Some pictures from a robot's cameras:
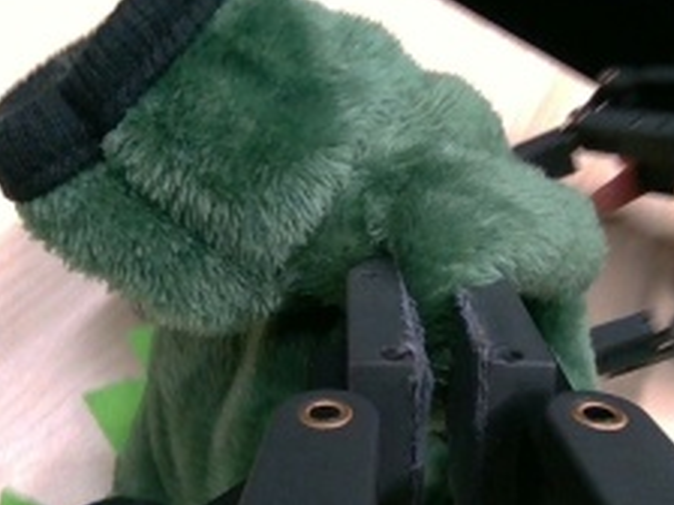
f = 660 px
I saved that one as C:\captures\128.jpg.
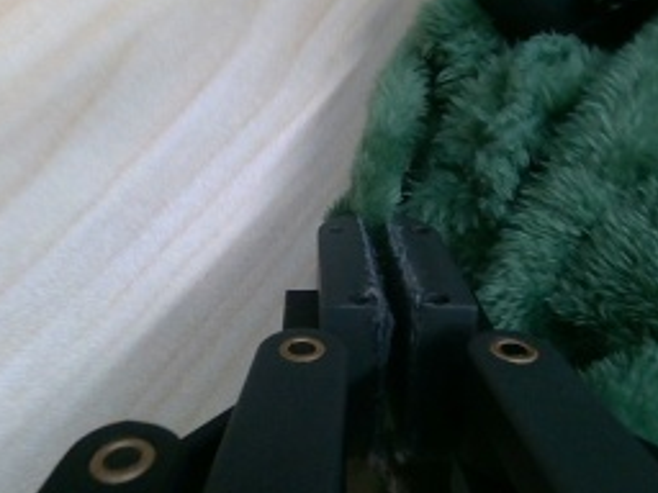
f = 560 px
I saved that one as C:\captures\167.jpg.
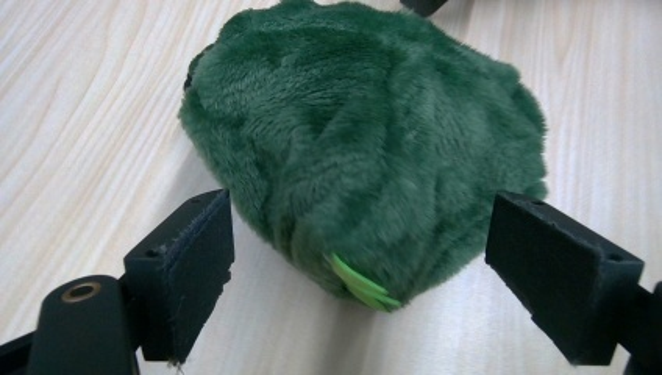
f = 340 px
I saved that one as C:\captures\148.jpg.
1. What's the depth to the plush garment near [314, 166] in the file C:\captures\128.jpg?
0.115 metres
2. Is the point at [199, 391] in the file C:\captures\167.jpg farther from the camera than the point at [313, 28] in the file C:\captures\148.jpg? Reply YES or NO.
NO
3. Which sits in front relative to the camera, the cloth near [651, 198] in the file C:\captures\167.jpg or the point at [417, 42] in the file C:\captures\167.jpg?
the cloth near [651, 198] in the file C:\captures\167.jpg
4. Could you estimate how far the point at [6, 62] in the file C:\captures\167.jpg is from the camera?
0.130 metres
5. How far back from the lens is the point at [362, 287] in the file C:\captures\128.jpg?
0.104 metres
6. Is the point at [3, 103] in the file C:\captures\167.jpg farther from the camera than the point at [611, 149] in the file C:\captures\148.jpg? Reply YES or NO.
NO
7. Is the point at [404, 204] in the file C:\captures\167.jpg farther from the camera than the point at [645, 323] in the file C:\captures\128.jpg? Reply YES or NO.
NO
